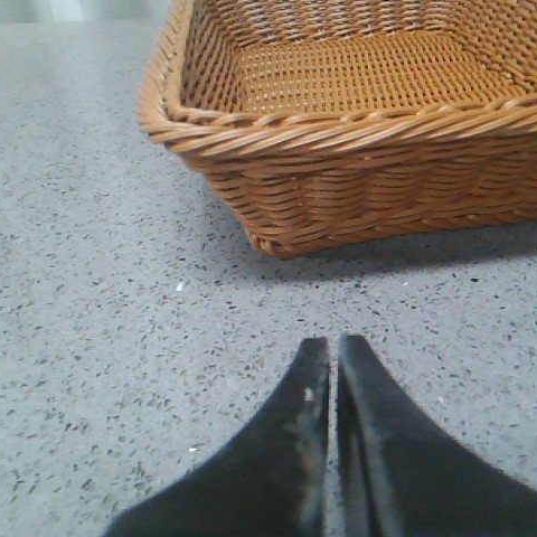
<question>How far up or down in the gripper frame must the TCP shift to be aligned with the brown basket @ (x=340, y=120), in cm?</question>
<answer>up by 4.9 centimeters</answer>
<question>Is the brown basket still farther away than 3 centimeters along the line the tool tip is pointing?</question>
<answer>yes</answer>
